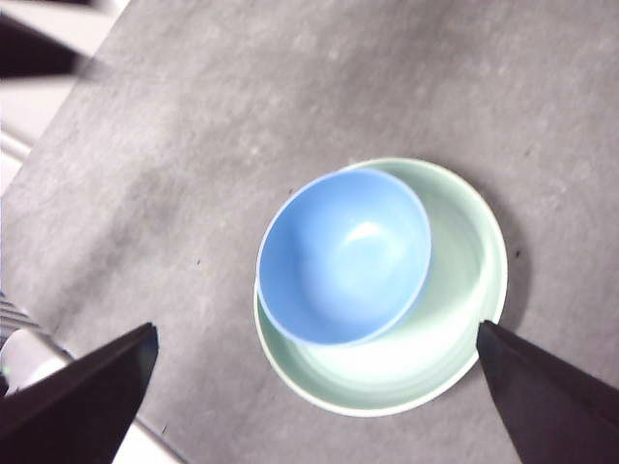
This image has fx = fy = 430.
The camera sees the point at (198, 78) at a depth of 59cm.
In this photo, of the point at (204, 380) and the point at (151, 36), the one closer to the camera is the point at (204, 380).
Of the two, the point at (563, 366) and the point at (375, 370), the one nearest the camera is the point at (563, 366).
